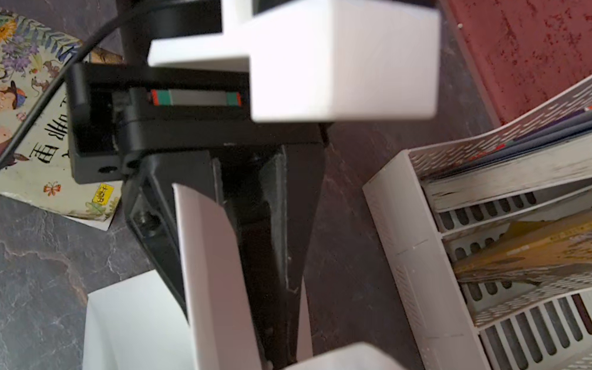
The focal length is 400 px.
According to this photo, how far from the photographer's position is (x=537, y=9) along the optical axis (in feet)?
1.685

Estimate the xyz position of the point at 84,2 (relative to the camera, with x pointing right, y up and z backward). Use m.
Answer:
(-0.225, 0.181, -0.435)

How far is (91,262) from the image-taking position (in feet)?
1.129

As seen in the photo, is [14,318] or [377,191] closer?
[14,318]

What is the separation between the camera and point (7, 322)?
31.1 centimetres

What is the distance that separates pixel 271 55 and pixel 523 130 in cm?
40.4

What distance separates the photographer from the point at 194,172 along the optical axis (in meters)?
0.125

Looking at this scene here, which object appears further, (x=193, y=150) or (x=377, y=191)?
(x=377, y=191)

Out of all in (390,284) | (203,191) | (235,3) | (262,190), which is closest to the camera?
(235,3)

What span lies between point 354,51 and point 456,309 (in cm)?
32.2

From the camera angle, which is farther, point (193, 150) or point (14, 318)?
point (14, 318)

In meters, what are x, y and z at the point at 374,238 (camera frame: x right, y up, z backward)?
(0.087, -0.055, -0.431)

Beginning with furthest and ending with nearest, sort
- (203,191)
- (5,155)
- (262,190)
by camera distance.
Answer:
(5,155) > (262,190) > (203,191)

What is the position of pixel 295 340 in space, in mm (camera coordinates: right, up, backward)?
(0, -53, -142)

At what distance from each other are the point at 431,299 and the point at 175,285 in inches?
11.25

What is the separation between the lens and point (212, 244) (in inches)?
4.70

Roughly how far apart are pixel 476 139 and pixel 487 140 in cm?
1.7

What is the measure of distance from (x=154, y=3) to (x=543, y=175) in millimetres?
323

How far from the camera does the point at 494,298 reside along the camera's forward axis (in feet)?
1.459

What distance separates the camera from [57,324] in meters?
0.320

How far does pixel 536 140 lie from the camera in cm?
32.8

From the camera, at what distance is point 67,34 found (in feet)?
1.361

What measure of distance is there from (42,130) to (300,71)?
1.239 ft
